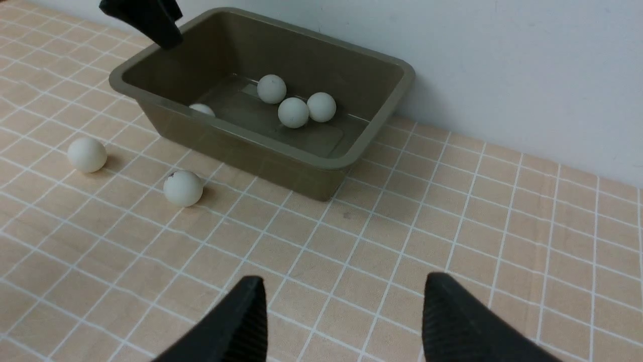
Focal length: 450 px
Q1. Depth to point 543,82, please.
[A] 12.0 inches [B] 3.8 inches [C] 6.8 inches [D] 21.4 inches
A1. [D] 21.4 inches

Q2. Estimate depth: point 141,329.
[A] 7.6 inches [B] 73.2 inches [C] 34.4 inches [D] 16.2 inches
A2. [D] 16.2 inches

Q3. Let me know the depth of point 342,235.
[A] 9.2 inches [B] 2.0 inches [C] 19.7 inches [D] 4.3 inches
A3. [C] 19.7 inches

